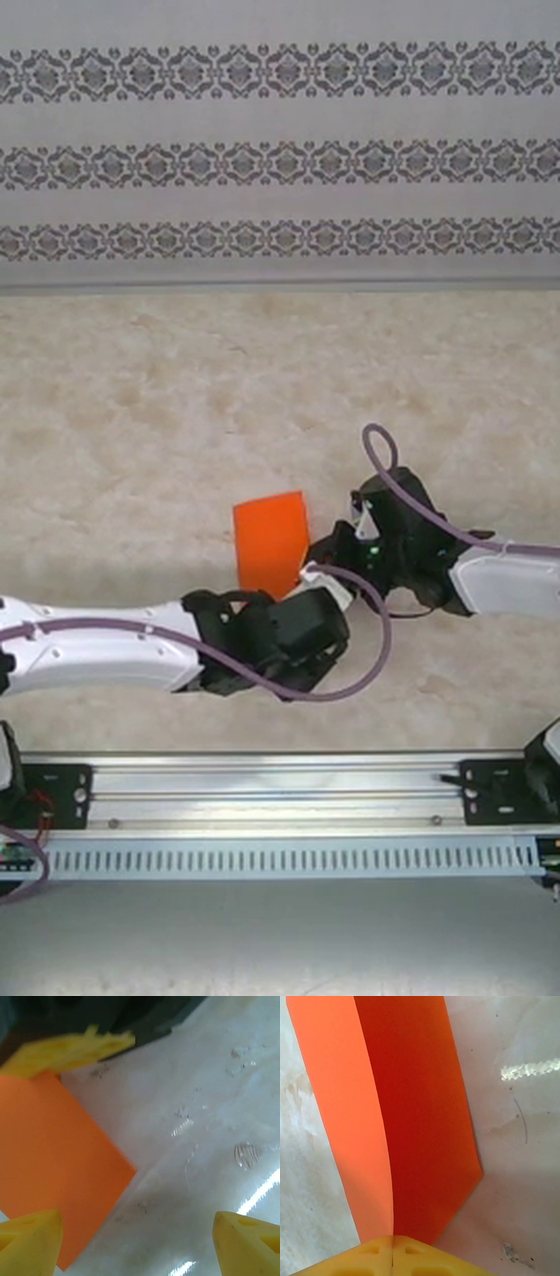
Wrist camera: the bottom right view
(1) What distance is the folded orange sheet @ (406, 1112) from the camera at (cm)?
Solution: roughly 8.3 cm
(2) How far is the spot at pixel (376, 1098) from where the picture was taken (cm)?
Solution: roughly 8.0 cm
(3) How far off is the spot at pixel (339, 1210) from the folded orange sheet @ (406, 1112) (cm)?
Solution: roughly 13.1 cm
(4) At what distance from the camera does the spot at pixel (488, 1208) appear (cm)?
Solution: roughly 10.2 cm
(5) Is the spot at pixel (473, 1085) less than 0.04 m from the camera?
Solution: no
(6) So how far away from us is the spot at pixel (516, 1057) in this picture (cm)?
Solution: roughly 8.3 cm
